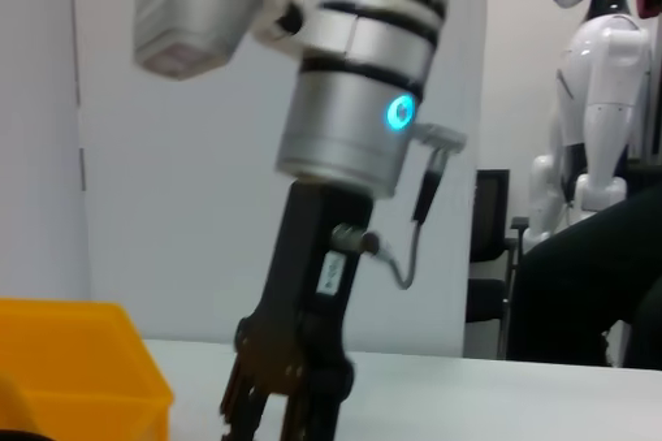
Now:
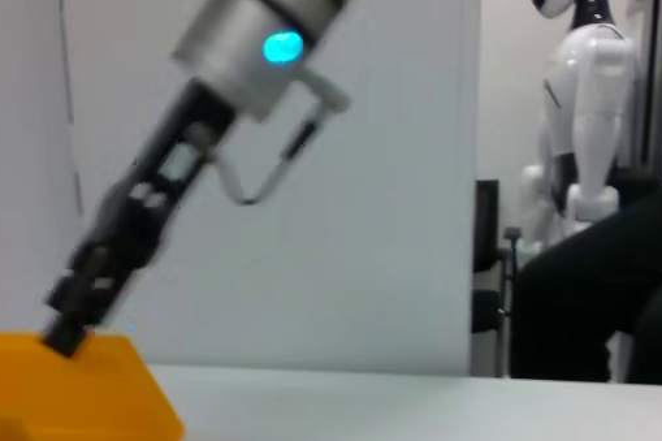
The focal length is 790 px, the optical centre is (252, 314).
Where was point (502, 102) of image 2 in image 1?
[515, 91]
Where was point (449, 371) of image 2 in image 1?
[442, 353]
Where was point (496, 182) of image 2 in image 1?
[506, 172]
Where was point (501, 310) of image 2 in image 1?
[505, 299]
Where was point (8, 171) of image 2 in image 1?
[10, 141]
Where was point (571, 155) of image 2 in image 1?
[581, 145]
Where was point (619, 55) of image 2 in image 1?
[634, 45]
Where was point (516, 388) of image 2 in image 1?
[509, 369]
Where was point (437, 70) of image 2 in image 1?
[438, 51]
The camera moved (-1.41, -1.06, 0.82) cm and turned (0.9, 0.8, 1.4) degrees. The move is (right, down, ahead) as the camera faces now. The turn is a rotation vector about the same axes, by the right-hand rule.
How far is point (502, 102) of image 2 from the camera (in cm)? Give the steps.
Same point in image 1: (515, 91)
Lens distortion: small
With the camera's turn undone = (515, 91) rotated by (-0.9, -0.8, -1.4) degrees = (496, 99)
Parallax in x = 496 - 502 = -6 px, too small to triangulate
Depth ~ 247.1 cm
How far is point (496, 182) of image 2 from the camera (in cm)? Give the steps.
Same point in image 1: (506, 172)
Lens distortion: small
With the camera's turn undone = (506, 172) rotated by (-0.9, -0.8, -1.4) degrees = (490, 179)
Parallax in x = 490 - 496 = -6 px, too small to triangulate
Depth ~ 251.7 cm
